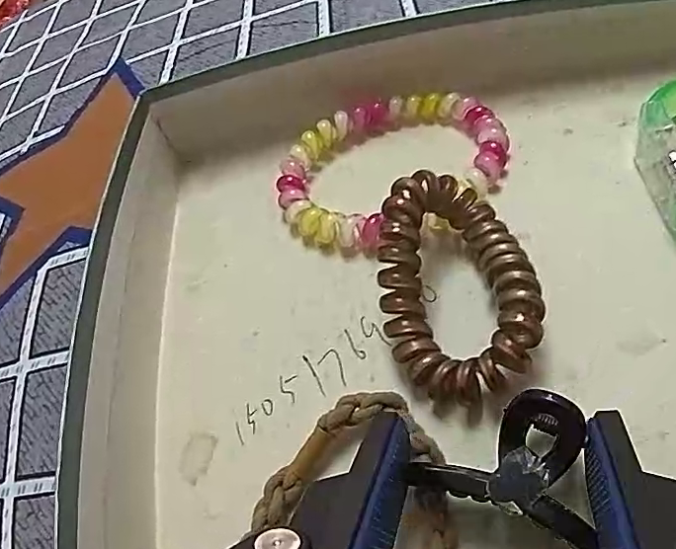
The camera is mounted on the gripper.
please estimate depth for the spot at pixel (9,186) 10.3 in
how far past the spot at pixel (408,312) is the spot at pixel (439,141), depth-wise 1.9 in
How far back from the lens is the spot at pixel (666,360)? 5.1 in
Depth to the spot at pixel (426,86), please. 7.8 in
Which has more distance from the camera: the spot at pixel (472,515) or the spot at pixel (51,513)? the spot at pixel (51,513)
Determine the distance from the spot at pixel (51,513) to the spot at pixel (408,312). 4.8 in
